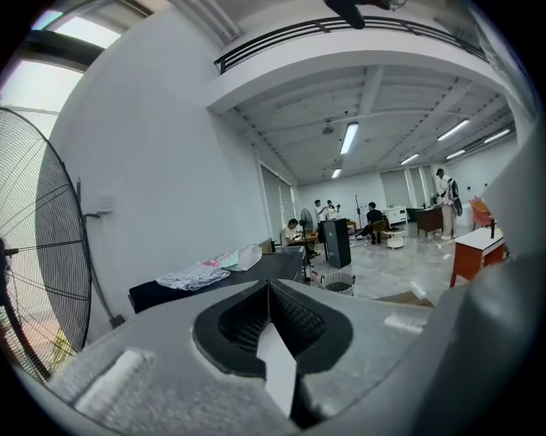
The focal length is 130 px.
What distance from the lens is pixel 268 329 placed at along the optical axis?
22.7 cm

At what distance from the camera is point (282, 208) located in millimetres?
3859

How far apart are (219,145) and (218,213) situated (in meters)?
0.786

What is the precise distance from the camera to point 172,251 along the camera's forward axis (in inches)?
27.04

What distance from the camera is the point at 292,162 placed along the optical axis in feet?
12.014

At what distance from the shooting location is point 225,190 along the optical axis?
128.9cm

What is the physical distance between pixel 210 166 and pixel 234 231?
692mm

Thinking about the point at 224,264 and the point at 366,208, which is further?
the point at 366,208

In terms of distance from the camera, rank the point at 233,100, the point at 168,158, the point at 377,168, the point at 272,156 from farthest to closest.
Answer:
1. the point at 377,168
2. the point at 272,156
3. the point at 233,100
4. the point at 168,158

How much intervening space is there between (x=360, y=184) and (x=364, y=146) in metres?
1.775

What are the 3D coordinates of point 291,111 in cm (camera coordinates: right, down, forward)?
(30.4, -165.1, 166.7)

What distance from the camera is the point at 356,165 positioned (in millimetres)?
4047

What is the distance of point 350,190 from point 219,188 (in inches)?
189.18

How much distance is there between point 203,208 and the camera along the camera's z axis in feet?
3.275

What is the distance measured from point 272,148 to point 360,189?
375.6cm

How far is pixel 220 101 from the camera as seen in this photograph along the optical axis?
1047mm

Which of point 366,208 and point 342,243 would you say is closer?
point 342,243

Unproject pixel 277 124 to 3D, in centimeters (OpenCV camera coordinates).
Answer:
(8.2, -160.7, 194.1)

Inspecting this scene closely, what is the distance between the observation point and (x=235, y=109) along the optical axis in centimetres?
145.1

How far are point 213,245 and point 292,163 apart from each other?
347.7cm

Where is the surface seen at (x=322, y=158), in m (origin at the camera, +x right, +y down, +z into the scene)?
(1.504, -1.795, 3.626)

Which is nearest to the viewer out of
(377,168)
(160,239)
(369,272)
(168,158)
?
(160,239)

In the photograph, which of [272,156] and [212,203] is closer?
[212,203]
